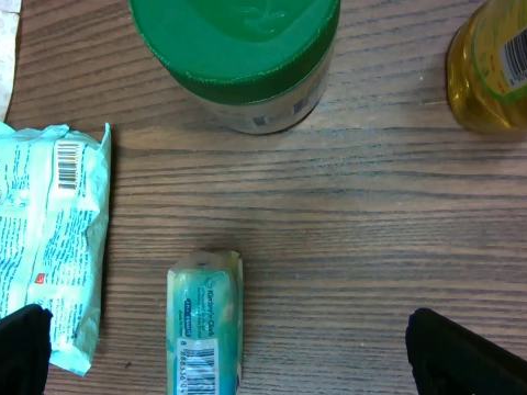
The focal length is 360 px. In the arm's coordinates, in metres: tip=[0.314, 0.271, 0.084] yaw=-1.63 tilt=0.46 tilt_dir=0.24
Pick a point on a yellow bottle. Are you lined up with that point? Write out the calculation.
Yellow bottle: pixel (519, 55)
Where the gripper would land: (263, 265)
Offset right in the image ≈ 0.090 m
Offset up in the image ≈ 0.083 m
Image right, in the arm's axes = (cos(yaw), sin(yaw)) = (cos(-1.63), sin(-1.63)) = (-0.059, -0.998)
Image up, in the arm's axes = (-sin(yaw), cos(yaw)) = (0.998, -0.059)
Move = offset right * image right + offset up * image up = 0.090 * (-0.059, -0.998) + 0.083 * (0.998, -0.059) = (0.078, -0.095) m
Goal = tip + move = (0.314, 0.271) + (0.078, -0.095) = (0.392, 0.176) m
Distance to move = sqrt(0.078^2 + (-0.095)^2) = 0.123 m
Lined up (within 0.02 m)? 0.123 >= 0.02, so no
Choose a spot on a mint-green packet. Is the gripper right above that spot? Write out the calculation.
Mint-green packet: pixel (204, 278)
Where the gripper would land: (263, 265)
Offset right in the image ≈ -0.020 m
Offset up in the image ≈ 0.003 m
Image right, in the arm's axes = (cos(yaw), sin(yaw)) = (cos(-1.63), sin(-1.63)) = (-0.059, -0.998)
Image up, in the arm's axes = (-sin(yaw), cos(yaw)) = (0.998, -0.059)
Move = offset right * image right + offset up * image up = -0.020 * (-0.059, -0.998) + 0.003 * (0.998, -0.059) = (0.004, 0.020) m
Goal = tip + move = (0.314, 0.271) + (0.004, 0.020) = (0.318, 0.291) m
Distance to move = sqrt(0.004^2 + 0.020^2) = 0.02040 m
Lined up (within 0.02 m)? 0.02040 >= 0.02, so no
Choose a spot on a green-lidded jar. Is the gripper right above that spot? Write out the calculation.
Green-lidded jar: pixel (244, 49)
Where the gripper would land: (263, 265)
Offset right in the image ≈ -0.001 m
Offset up in the image ≈ 0.078 m
Image right, in the arm's axes = (cos(yaw), sin(yaw)) = (cos(-1.63), sin(-1.63)) = (-0.059, -0.998)
Image up, in the arm's axes = (-sin(yaw), cos(yaw)) = (0.998, -0.059)
Move = offset right * image right + offset up * image up = -0.001 * (-0.059, -0.998) + 0.078 * (0.998, -0.059) = (0.078, -0.004) m
Goal = tip + move = (0.314, 0.271) + (0.078, -0.004) = (0.392, 0.267) m
Distance to move = sqrt(0.078^2 + (-0.004)^2) = 0.078 m
Lined up (within 0.02 m)? 0.078 >= 0.02, so no
